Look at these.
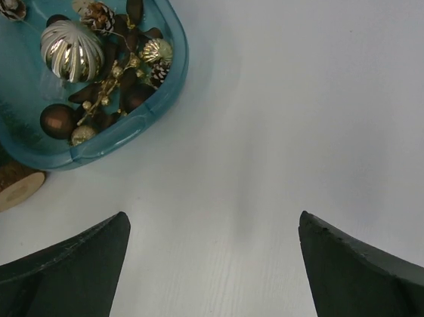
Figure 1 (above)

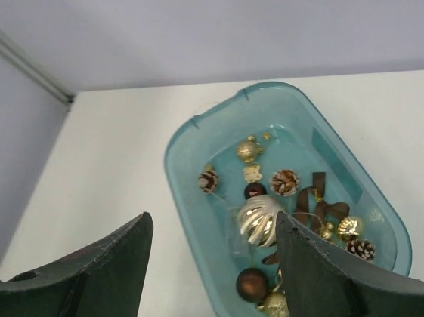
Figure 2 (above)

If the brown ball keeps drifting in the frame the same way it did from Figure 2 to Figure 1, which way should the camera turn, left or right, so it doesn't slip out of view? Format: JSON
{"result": "left"}
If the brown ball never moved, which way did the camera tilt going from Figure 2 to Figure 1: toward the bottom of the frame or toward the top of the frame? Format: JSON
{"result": "toward the bottom of the frame"}
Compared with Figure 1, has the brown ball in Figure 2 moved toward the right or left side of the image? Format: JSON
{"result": "right"}
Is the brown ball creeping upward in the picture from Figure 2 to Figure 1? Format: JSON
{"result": "yes"}
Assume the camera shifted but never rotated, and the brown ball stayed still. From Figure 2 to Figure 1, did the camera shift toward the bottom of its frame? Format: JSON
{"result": "yes"}
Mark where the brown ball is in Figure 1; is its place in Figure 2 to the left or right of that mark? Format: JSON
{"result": "right"}
